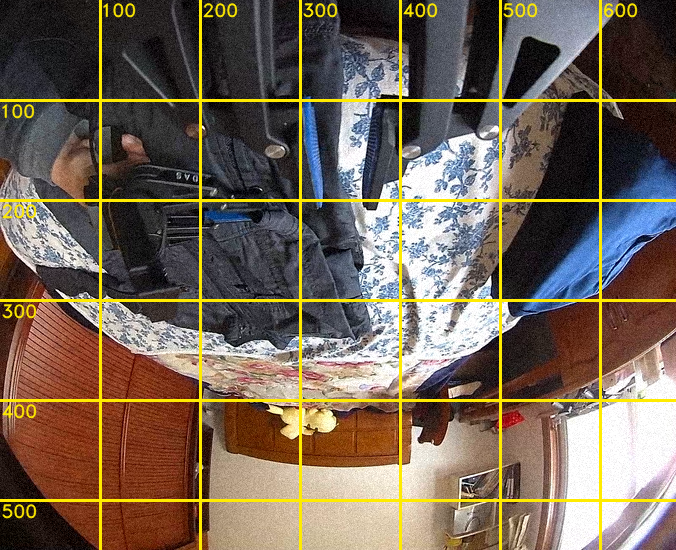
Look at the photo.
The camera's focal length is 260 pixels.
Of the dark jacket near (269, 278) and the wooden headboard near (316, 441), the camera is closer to the dark jacket.
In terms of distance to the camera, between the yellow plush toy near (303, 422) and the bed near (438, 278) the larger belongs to the yellow plush toy.
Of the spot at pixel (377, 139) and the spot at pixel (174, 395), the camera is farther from the spot at pixel (174, 395).
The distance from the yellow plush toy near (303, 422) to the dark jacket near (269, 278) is 158.1 centimetres.
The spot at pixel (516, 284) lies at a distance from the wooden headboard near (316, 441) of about 184.2 centimetres.
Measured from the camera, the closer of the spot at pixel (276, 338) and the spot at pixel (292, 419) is the spot at pixel (276, 338).
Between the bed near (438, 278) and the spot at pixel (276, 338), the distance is 41.5 centimetres.
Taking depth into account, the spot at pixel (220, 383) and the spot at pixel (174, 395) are 35.8 centimetres apart.
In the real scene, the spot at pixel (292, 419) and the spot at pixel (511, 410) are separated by 140.5 centimetres, point to point.
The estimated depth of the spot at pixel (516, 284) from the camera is 33.4 centimetres.
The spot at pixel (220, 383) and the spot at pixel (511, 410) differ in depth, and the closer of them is the spot at pixel (511, 410).
